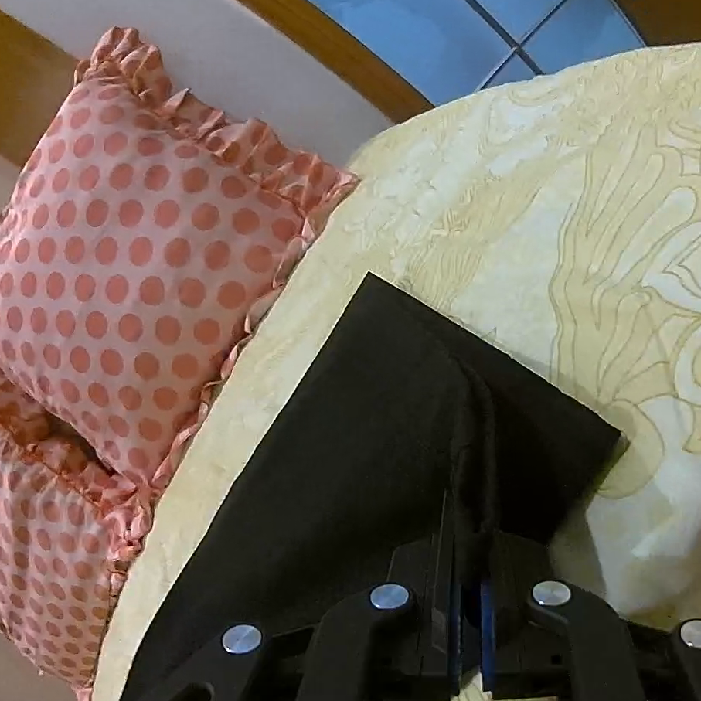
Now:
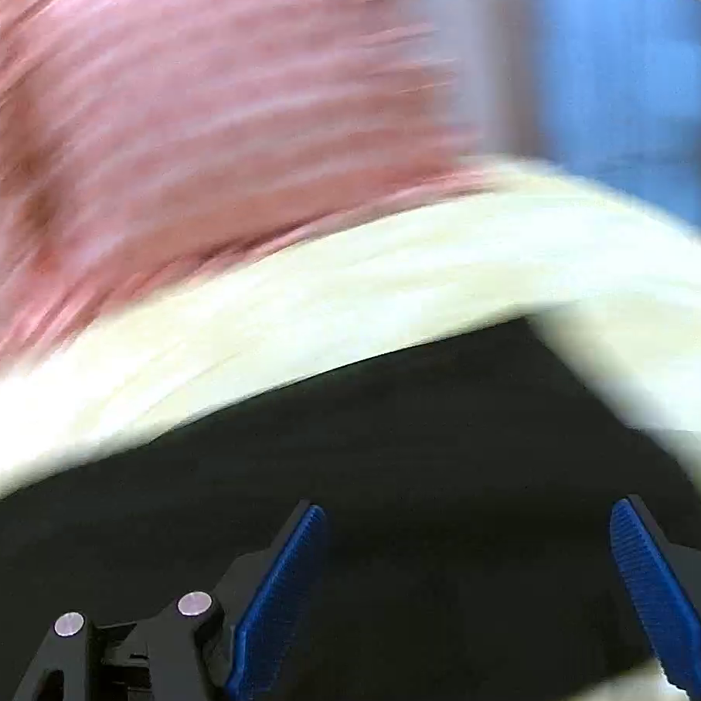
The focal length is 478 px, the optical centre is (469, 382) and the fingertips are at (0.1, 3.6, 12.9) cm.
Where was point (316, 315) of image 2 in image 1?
[265, 387]
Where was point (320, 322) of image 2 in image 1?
[268, 389]
